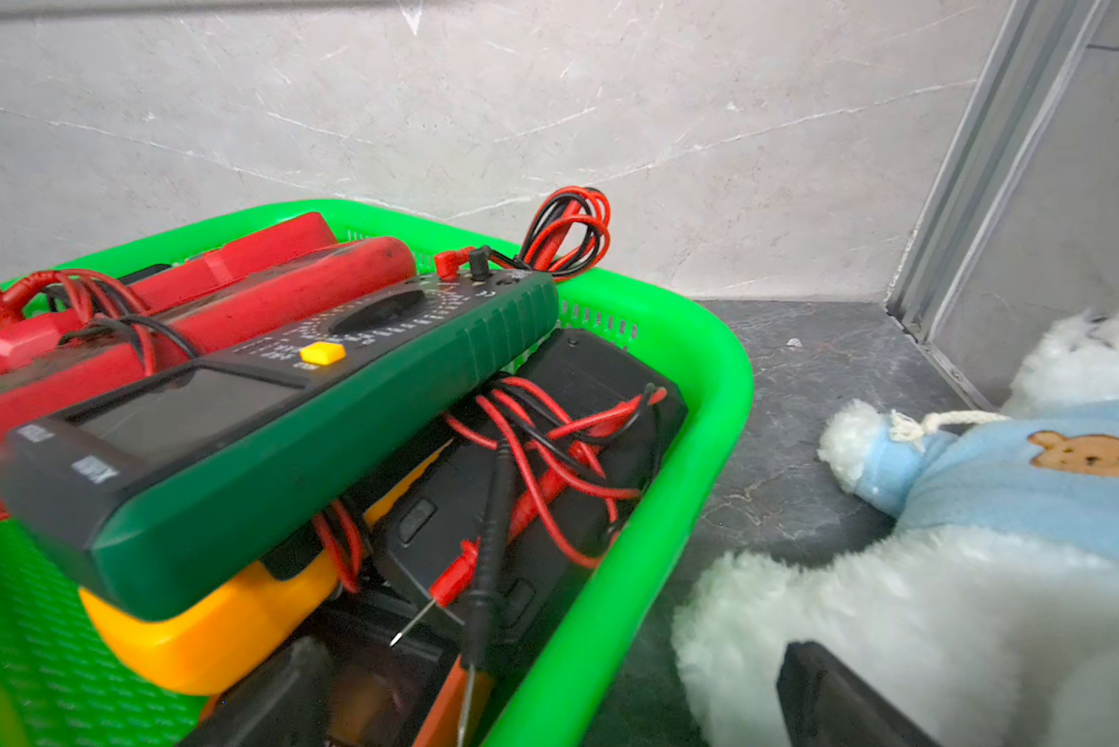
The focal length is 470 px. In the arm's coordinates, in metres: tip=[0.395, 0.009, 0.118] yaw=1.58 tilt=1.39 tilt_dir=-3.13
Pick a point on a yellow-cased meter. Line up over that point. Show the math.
Yellow-cased meter: pixel (209, 639)
Going straight down, the gripper lands at: (568, 693)
Gap right in the picture ≈ -0.094 m
Gap up in the picture ≈ 0.015 m
Picture right, in the arm's axes = (cos(yaw), sin(yaw)) = (cos(1.58), sin(1.58)) = (-0.009, 1.000)
Picture up, in the arm's axes = (-sin(yaw), cos(yaw)) = (-1.000, -0.009)
Move = gap right * picture right + gap up * picture up = -0.094 * (-0.009, 1.000) + 0.015 * (-1.000, -0.009) = (-0.014, -0.094) m
Goal = tip + move = (0.395, 0.009) + (-0.014, -0.094) = (0.381, -0.085) m
Distance to move = sqrt((-0.014)^2 + (-0.094)^2) = 0.095 m
Lined up before moving (within 0.02 m)? 0.095 >= 0.02, so no
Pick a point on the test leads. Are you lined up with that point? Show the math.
Test leads: pixel (558, 437)
Going straight down, the gripper lands at: (568, 693)
Gap right in the picture ≈ -0.004 m
Gap up in the picture ≈ 0.076 m
Picture right, in the arm's axes = (cos(yaw), sin(yaw)) = (cos(1.58), sin(1.58)) = (-0.009, 1.000)
Picture up, in the arm's axes = (-sin(yaw), cos(yaw)) = (-1.000, -0.009)
Move = gap right * picture right + gap up * picture up = -0.004 * (-0.009, 1.000) + 0.076 * (-1.000, -0.009) = (-0.076, -0.005) m
Goal = tip + move = (0.395, 0.009) + (-0.076, -0.005) = (0.319, 0.004) m
Distance to move = sqrt((-0.076)^2 + (-0.005)^2) = 0.076 m
Lined up (within 0.02 m)? 0.076 >= 0.02, so no
